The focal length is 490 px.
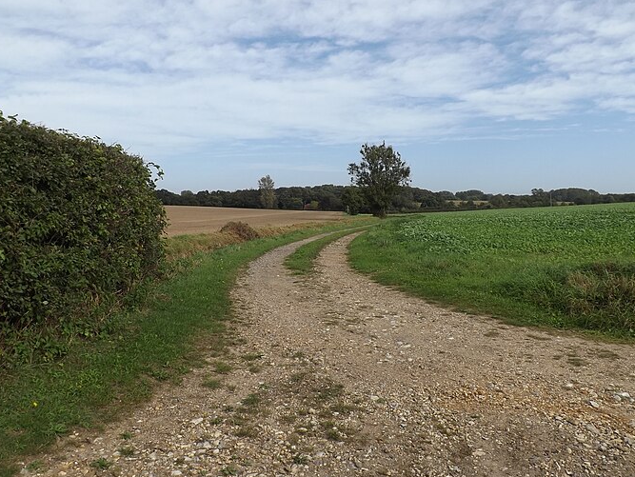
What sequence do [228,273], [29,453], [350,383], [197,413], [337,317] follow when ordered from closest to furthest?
[29,453]
[197,413]
[350,383]
[337,317]
[228,273]

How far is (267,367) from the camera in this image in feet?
20.0

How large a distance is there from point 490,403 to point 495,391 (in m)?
0.35

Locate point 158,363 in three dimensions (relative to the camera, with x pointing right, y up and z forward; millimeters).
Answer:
(-1944, -1526, 5897)

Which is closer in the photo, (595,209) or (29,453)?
(29,453)

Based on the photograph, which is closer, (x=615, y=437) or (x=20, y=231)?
(x=615, y=437)

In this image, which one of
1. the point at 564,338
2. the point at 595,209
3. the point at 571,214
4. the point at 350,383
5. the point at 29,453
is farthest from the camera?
the point at 595,209

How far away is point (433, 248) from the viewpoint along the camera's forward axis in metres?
18.0

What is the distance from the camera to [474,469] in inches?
147

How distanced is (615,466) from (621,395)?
5.34 ft

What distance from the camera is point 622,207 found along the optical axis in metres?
56.8

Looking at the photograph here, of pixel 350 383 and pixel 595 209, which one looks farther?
pixel 595 209

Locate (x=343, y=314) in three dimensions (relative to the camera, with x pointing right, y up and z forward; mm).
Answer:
(478, -1428, 9102)

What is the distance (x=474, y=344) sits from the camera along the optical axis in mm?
7152

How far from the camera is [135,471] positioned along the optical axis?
3.61 meters

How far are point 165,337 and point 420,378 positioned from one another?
11.7ft

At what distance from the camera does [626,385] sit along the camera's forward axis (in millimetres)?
5480

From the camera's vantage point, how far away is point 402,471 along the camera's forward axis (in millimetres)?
3714

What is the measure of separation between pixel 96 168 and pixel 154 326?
96.3 inches

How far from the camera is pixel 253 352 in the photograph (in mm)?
6702

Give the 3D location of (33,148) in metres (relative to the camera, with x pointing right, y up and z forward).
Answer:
(-3.20, 1.02, 5.49)

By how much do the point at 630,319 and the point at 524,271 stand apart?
356 cm

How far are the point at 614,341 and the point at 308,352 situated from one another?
15.0ft
